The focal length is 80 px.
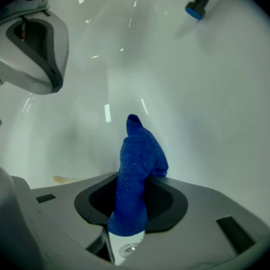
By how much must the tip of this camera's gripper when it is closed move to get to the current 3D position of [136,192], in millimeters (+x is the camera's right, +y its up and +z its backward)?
(10, -15, 26)

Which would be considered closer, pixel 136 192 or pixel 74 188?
pixel 74 188

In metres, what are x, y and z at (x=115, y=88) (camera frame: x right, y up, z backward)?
(-0.047, 0.109, -0.170)

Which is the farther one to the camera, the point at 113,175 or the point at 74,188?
the point at 113,175

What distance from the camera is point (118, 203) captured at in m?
0.076

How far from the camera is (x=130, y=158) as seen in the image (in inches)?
3.73

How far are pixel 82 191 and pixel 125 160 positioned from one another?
0.057 metres

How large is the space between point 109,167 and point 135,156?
0.242 feet

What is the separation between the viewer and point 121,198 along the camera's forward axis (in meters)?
0.077

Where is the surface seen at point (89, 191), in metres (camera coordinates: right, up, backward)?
(-0.039, -0.049, -0.055)

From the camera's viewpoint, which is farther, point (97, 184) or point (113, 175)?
point (113, 175)

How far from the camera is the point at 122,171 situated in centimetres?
9.2

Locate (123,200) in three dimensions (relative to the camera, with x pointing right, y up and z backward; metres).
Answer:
(-0.013, -0.075, -0.076)

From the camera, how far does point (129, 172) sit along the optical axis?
0.088 m

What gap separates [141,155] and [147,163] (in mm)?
13

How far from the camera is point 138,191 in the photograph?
83 millimetres

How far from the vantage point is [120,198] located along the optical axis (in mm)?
78

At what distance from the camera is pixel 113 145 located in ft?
0.489

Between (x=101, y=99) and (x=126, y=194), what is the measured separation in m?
0.188

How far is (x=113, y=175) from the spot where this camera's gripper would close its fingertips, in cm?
2.2

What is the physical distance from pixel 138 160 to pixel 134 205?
55 mm

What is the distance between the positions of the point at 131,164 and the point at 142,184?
2.8 centimetres

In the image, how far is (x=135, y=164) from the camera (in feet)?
0.303
